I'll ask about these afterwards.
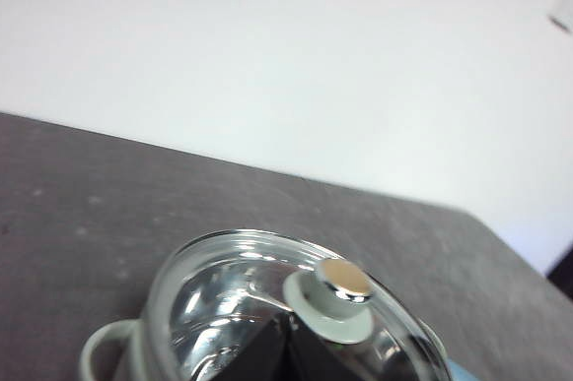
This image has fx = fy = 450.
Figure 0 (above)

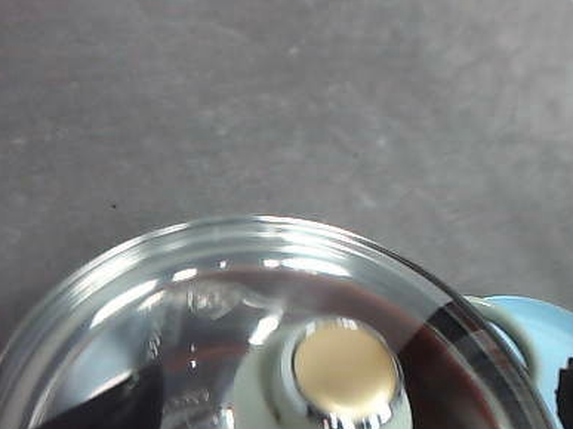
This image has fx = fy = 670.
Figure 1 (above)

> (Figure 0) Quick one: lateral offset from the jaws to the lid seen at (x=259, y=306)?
0.9 inches to the left
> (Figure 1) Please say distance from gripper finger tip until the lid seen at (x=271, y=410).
5.1 inches
